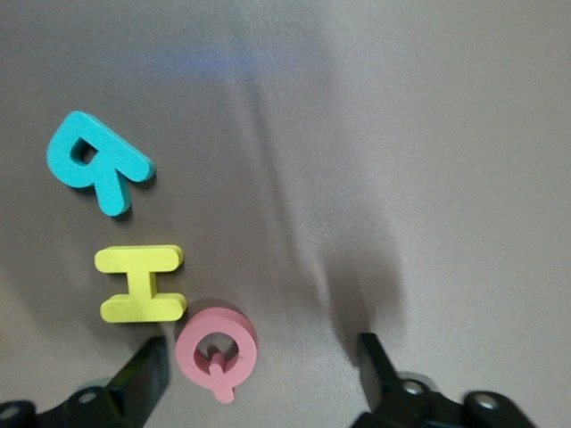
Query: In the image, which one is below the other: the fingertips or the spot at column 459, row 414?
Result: The spot at column 459, row 414 appears below the fingertips in the image.
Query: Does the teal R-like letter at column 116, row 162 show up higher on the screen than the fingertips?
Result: Yes.
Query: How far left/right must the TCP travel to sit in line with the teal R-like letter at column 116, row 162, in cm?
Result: Should be 5.1 cm to the left.
